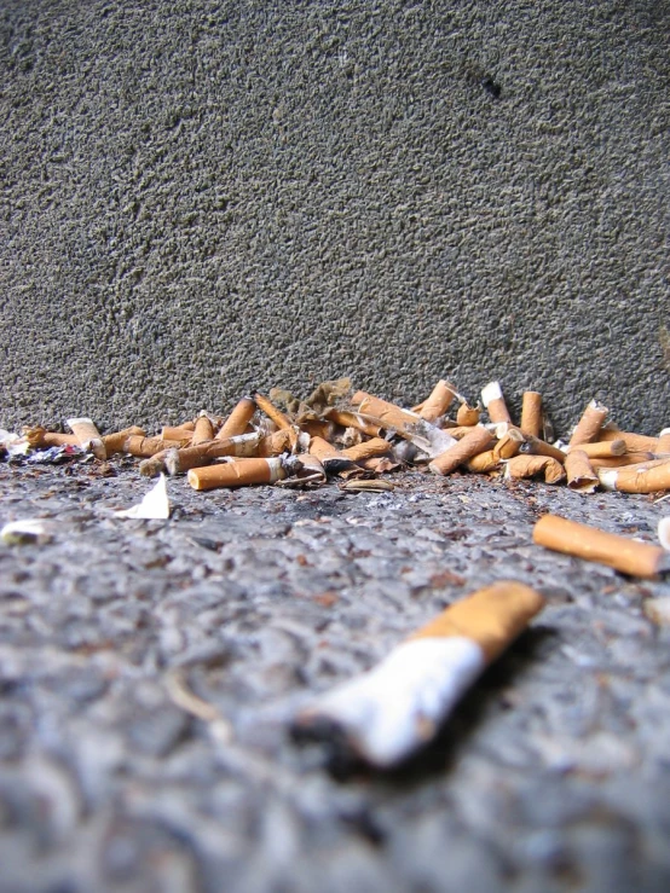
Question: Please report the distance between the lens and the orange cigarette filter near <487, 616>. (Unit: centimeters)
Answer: That's 10.7 centimetres.

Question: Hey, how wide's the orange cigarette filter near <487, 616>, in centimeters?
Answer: Roughly 0.8 centimetres.

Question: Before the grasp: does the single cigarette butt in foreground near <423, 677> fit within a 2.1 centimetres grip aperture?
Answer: yes

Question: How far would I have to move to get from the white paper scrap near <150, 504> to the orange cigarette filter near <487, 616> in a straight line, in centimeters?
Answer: That's roughly 9.0 centimetres.

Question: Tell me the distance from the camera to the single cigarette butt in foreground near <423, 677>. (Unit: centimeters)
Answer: Close to 9.4 centimetres.

